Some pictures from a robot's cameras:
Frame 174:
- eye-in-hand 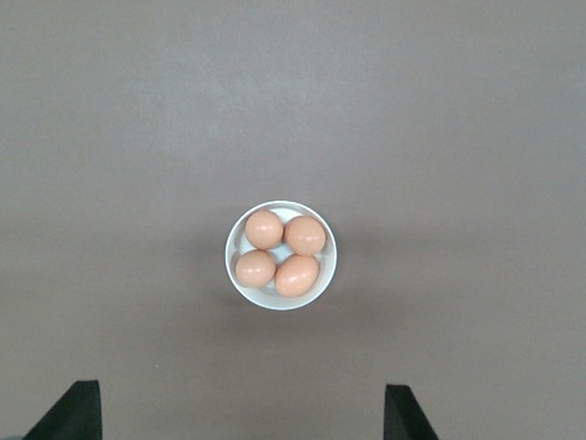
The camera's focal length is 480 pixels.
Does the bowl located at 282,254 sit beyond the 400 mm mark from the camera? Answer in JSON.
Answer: {"value": true}
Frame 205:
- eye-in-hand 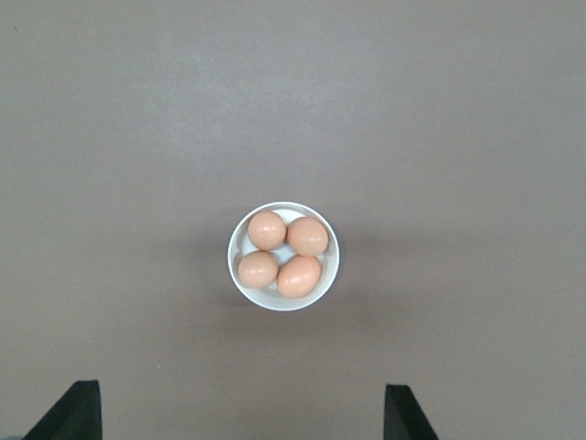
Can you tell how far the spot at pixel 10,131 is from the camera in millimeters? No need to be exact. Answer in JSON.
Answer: {"value_mm": 538}
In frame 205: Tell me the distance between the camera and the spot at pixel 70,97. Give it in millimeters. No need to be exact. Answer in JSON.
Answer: {"value_mm": 536}
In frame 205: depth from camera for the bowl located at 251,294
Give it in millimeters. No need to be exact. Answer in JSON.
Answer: {"value_mm": 526}
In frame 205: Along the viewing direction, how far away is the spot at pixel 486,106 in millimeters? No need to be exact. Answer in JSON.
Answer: {"value_mm": 556}
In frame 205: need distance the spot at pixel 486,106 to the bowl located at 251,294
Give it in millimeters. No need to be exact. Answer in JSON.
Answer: {"value_mm": 342}
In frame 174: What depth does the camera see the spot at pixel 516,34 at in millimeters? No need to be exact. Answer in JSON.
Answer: {"value_mm": 545}
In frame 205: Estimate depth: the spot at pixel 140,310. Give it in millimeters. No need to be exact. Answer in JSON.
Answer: {"value_mm": 571}
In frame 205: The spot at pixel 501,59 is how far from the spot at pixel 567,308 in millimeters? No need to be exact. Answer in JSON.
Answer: {"value_mm": 308}
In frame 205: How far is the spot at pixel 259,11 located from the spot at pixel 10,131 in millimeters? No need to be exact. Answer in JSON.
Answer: {"value_mm": 314}
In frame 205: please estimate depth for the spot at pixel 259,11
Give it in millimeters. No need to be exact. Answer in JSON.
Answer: {"value_mm": 532}
